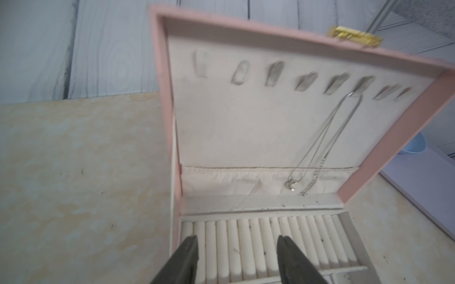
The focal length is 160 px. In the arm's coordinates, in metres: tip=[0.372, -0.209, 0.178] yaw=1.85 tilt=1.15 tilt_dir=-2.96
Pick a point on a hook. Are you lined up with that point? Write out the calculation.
Hook: at (363, 84)
Going straight down, the gripper lands at: (212, 261)
Offset right in the picture ~ 0.100 m
Offset up in the picture ~ 0.100 m
Picture right, in the arm's axes = (cos(yaw), sin(yaw)) = (cos(1.85), sin(1.85)) = (-0.276, 0.961)
Picture up, in the arm's axes = (-sin(yaw), cos(yaw)) = (-0.961, -0.276)
Move = offset right * picture right + offset up * picture up = 0.100 * (-0.276, 0.961) + 0.100 * (-0.961, -0.276) = (-0.124, 0.069) m
New position = tip + move = (0.372, -0.209) + (-0.124, 0.069) = (0.248, -0.140) m
Length of the move = sqrt((-0.124)**2 + 0.069**2) = 0.142 m
Lined up (within 0.02 m)? 0.142 >= 0.02, so no
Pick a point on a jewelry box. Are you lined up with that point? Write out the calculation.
Jewelry box: at (161, 73)
Going straight down, the gripper lands at: (212, 261)
Offset right in the picture ~ -0.054 m
Offset up in the picture ~ 0.075 m
Picture right, in the arm's axes = (cos(yaw), sin(yaw)) = (cos(1.85), sin(1.85)) = (-0.276, 0.961)
Picture up, in the arm's axes = (-sin(yaw), cos(yaw)) = (-0.961, -0.276)
Move = offset right * picture right + offset up * picture up = -0.054 * (-0.276, 0.961) + 0.075 * (-0.961, -0.276) = (-0.057, -0.073) m
New position = tip + move = (0.372, -0.209) + (-0.057, -0.073) = (0.315, -0.282) m
Length of the move = sqrt((-0.057)**2 + (-0.073)**2) = 0.093 m
Lined up (within 0.02 m)? 0.093 >= 0.02, so no
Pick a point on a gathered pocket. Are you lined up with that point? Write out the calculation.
Gathered pocket: at (246, 182)
Going straight down, the gripper lands at: (212, 261)
Offset right in the picture ~ 0.033 m
Offset up in the picture ~ 0.074 m
Picture right, in the arm's axes = (cos(yaw), sin(yaw)) = (cos(1.85), sin(1.85)) = (-0.276, 0.961)
Picture up, in the arm's axes = (-sin(yaw), cos(yaw)) = (-0.961, -0.276)
Move = offset right * picture right + offset up * picture up = 0.033 * (-0.276, 0.961) + 0.074 * (-0.961, -0.276) = (-0.080, 0.011) m
New position = tip + move = (0.372, -0.209) + (-0.080, 0.011) = (0.292, -0.198) m
Length of the move = sqrt((-0.080)**2 + 0.011**2) = 0.081 m
Lined up (within 0.02 m)? 0.081 >= 0.02, so no
